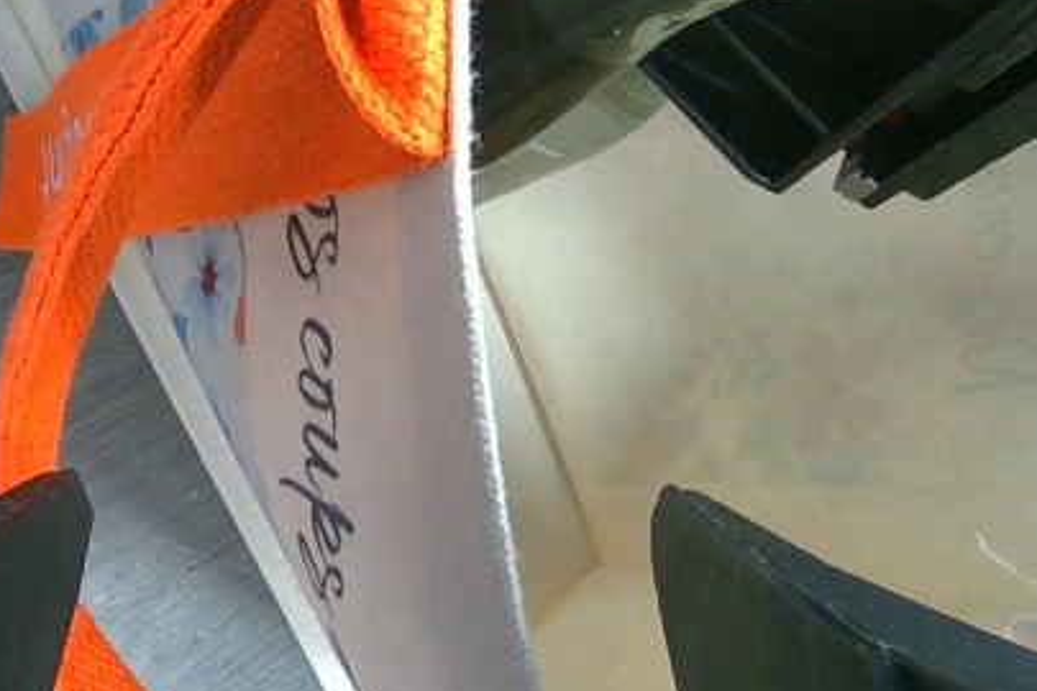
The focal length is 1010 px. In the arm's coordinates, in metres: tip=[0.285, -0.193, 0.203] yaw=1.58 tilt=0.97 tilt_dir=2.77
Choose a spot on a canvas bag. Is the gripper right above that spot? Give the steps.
Canvas bag: at (441, 628)
Spot straight below the gripper: (357, 495)
Gap right in the image: about -0.003 m
Gap up in the image: about -0.014 m
Image right, in the arm's axes = (cos(yaw), sin(yaw)) = (cos(1.58), sin(1.58)) = (-0.009, 1.000)
Image up, in the arm's axes = (-sin(yaw), cos(yaw)) = (-1.000, -0.009)
Move = gap right * image right + gap up * image up = -0.003 * (-0.009, 1.000) + (-0.014) * (-1.000, -0.009) = (0.014, -0.003) m
Goal = tip + move = (0.285, -0.193) + (0.014, -0.003) = (0.299, -0.196) m
Length of the move = sqrt(0.014^2 + (-0.003)^2) = 0.014 m
Lined up (within 0.02 m)? 0.014 < 0.02, so yes
